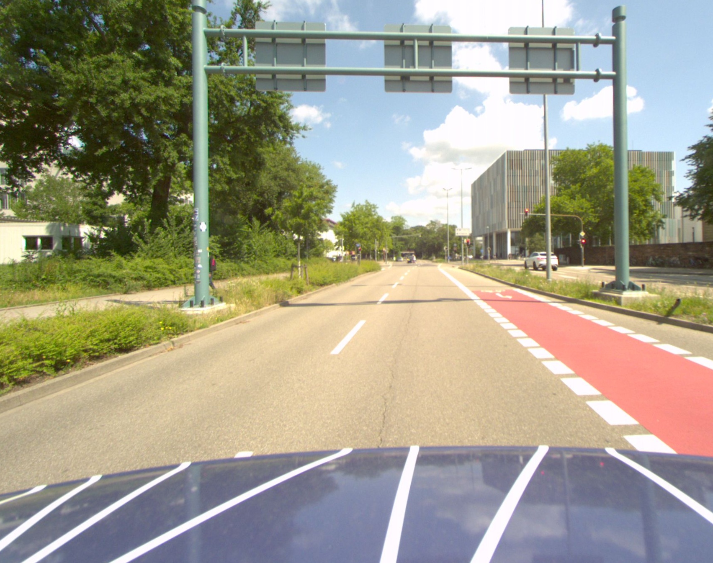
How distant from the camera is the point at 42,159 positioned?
74.6 feet

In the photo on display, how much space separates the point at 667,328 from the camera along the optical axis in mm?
6439

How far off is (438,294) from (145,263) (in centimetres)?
1198

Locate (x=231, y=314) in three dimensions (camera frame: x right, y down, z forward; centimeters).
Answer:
(-305, 80, 1039)

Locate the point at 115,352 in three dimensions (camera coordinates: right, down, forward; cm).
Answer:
(-361, 106, 661)

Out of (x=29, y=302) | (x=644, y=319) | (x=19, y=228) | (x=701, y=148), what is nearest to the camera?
(x=644, y=319)

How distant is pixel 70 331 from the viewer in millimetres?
6560

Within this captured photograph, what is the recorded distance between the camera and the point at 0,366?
205 inches

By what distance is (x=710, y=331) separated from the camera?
18.7 ft

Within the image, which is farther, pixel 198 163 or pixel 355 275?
pixel 355 275

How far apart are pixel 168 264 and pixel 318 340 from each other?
43.3 feet

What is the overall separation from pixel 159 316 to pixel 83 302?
7290mm

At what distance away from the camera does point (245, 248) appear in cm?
2392

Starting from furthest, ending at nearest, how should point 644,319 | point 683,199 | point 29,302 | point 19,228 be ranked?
point 19,228 > point 683,199 > point 29,302 > point 644,319

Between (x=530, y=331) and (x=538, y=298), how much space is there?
17.0ft

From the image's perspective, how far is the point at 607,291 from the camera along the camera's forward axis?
9.37m

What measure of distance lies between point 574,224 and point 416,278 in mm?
29646

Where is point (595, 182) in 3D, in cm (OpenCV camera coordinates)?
(3017, -1235, 4311)

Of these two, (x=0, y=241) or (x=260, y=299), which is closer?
(x=260, y=299)

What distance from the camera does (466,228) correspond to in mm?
45824

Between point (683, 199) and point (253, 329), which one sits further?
point (683, 199)

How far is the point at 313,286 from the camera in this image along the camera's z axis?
58.8ft

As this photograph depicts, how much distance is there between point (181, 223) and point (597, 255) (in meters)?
43.5
